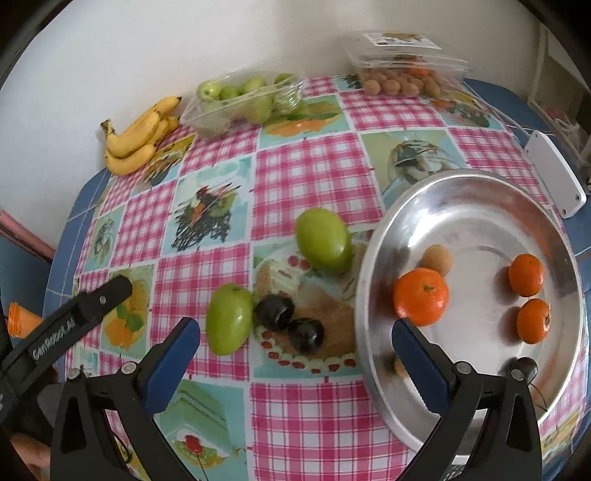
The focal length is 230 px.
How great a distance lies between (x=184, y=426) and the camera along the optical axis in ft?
0.49

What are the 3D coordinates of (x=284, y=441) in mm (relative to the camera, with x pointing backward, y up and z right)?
(-132, -145, -7)

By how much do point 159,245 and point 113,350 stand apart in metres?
0.16

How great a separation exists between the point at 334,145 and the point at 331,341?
0.20 metres

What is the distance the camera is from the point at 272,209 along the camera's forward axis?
21.9 centimetres

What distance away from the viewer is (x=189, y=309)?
19.9 centimetres

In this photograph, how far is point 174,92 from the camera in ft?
1.04

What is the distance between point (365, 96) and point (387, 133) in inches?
4.21

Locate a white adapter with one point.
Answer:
[554,177]

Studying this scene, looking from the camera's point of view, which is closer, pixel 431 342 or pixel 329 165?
pixel 431 342

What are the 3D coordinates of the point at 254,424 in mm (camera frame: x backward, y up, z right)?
(-143, -137, -32)

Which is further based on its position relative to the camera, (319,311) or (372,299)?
(319,311)

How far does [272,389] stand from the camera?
15.3 centimetres

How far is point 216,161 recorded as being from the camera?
0.886ft

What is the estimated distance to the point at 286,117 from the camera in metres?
0.28

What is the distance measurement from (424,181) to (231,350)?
0.20 m

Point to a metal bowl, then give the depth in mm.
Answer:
(480, 192), 149 mm

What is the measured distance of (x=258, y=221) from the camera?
0.22 meters

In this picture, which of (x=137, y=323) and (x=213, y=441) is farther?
(x=137, y=323)
